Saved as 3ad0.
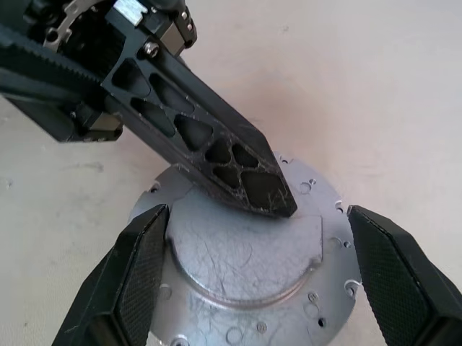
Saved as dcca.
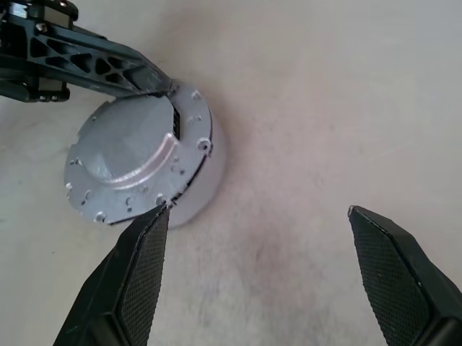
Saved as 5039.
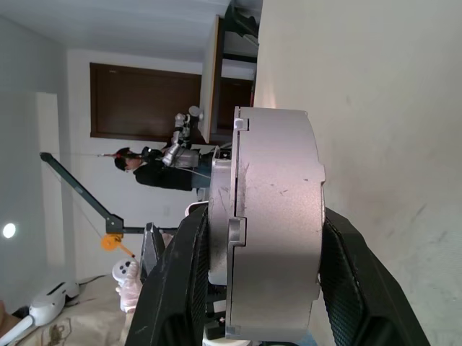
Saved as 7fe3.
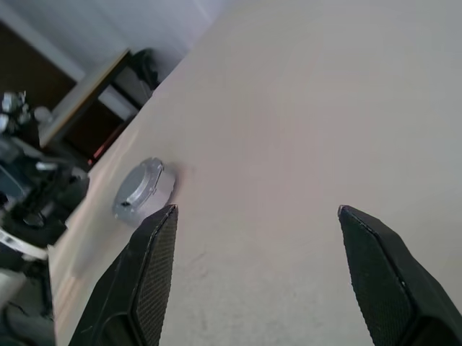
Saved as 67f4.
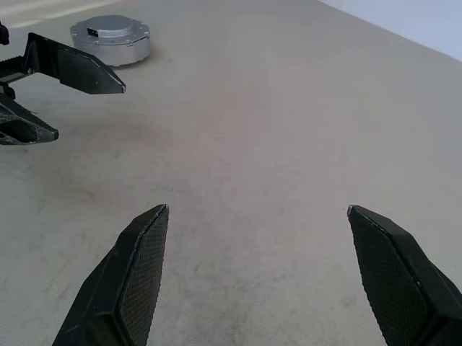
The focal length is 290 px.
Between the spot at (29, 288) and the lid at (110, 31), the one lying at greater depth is the lid at (110, 31).
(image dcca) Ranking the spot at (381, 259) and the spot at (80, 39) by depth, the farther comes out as the spot at (80, 39).
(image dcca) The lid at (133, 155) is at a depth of 14.8 cm.
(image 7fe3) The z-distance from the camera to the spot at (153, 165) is 34.1 cm.
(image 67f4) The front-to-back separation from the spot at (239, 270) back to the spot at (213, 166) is 6.6 cm.
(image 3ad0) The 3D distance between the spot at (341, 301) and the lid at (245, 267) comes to 3.1 cm.
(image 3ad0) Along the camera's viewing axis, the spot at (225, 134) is 9.2 cm out.
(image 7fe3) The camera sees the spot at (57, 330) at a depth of 32.5 cm.
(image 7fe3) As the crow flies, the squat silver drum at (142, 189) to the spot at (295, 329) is 21.8 cm.
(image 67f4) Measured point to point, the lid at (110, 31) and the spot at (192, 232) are 28.5 cm apart.
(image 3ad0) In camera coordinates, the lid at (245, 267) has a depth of 9.1 cm.
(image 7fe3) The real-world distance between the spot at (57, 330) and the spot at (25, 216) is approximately 13.7 cm.
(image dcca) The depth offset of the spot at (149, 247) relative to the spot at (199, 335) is -5.4 cm.
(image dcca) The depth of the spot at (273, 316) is 13.1 cm.
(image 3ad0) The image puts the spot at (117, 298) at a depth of 6.2 cm.
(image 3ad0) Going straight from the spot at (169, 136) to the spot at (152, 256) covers 3.7 cm.
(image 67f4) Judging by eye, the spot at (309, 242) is 18.9 cm from the camera.
